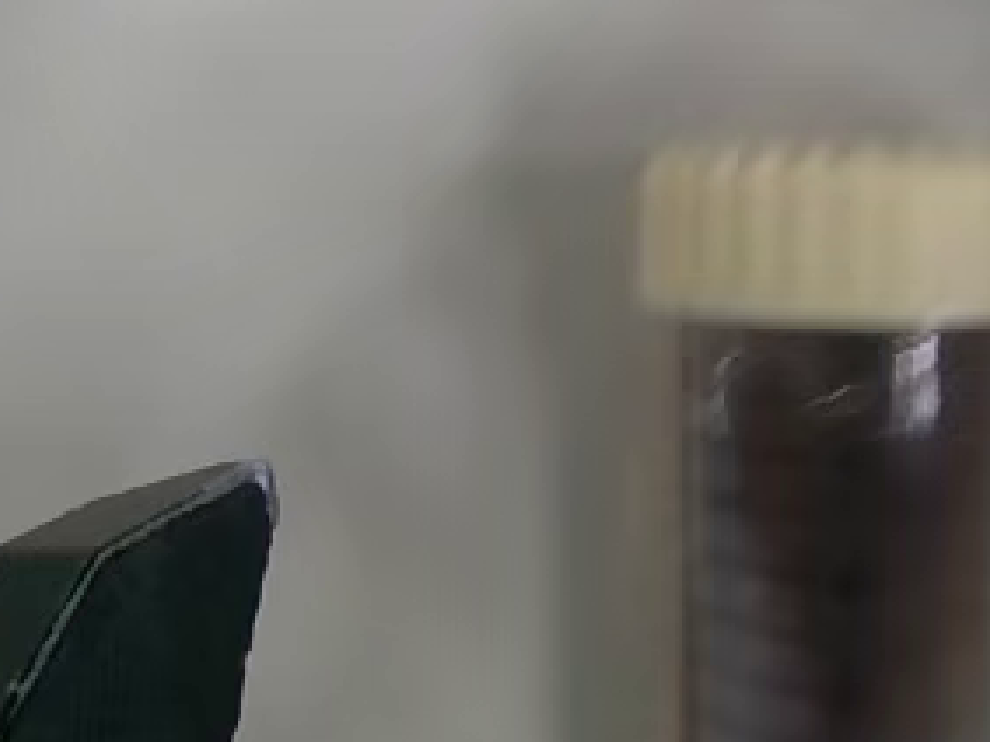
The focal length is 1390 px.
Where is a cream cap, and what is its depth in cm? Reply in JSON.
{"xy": [879, 236], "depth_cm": 10.9}
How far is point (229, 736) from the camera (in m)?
0.091
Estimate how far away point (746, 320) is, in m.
0.114
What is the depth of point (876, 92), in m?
0.129
